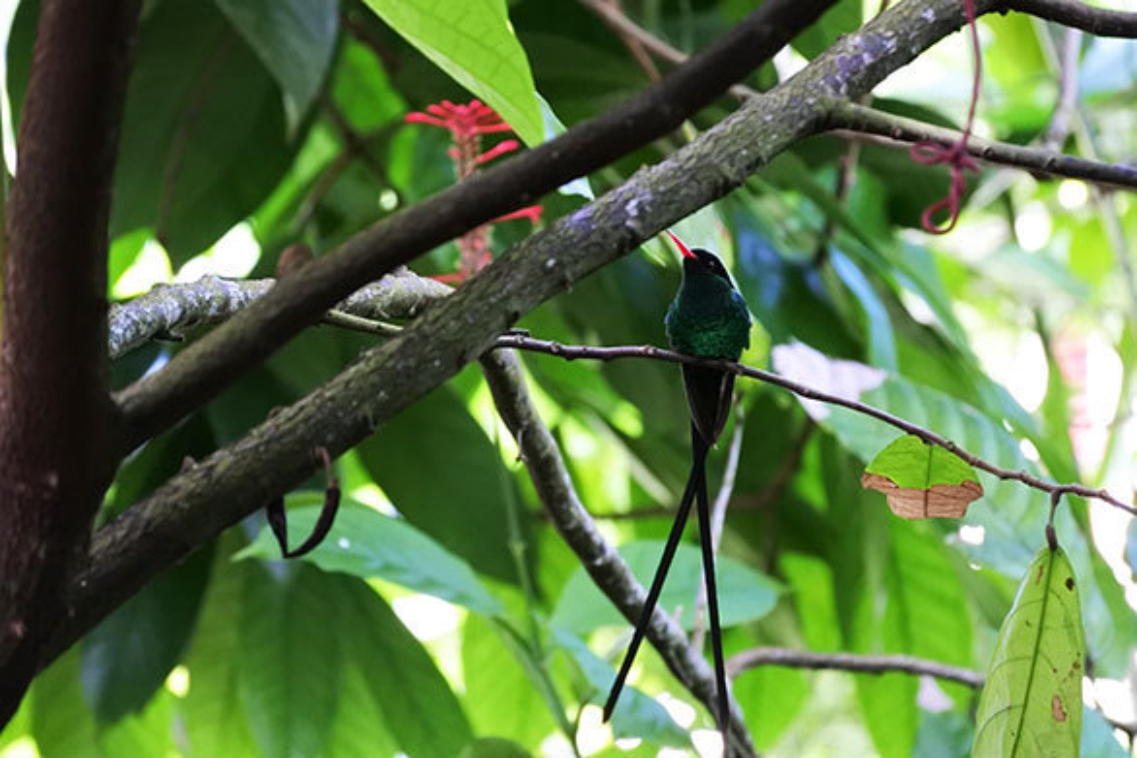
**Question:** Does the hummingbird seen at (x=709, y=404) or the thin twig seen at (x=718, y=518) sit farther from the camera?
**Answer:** The thin twig.

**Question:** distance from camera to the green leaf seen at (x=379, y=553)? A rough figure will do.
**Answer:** Approximately 1.04m.

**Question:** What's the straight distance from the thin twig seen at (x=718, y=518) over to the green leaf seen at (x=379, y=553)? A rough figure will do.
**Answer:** Approximately 0.18m.

